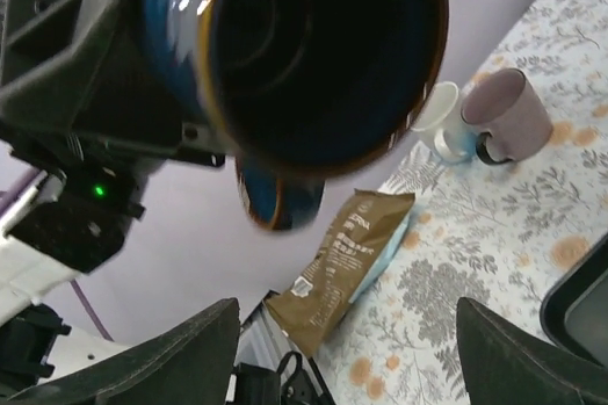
object width the mug at pixel (504, 109)	8.3 centimeters
the mug at pixel (504, 109) depth value	56.4 centimeters
